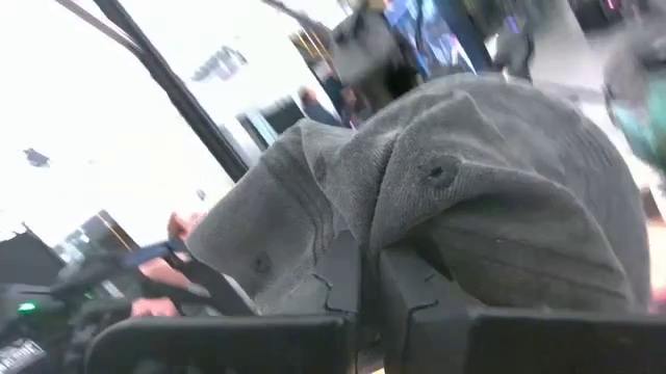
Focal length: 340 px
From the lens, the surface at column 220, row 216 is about 13.6 cm away.
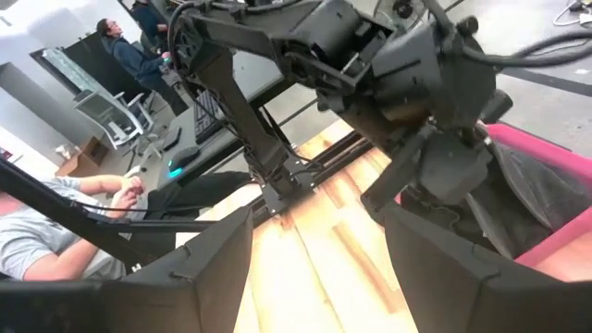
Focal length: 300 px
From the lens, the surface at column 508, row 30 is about 205.4 cm away.
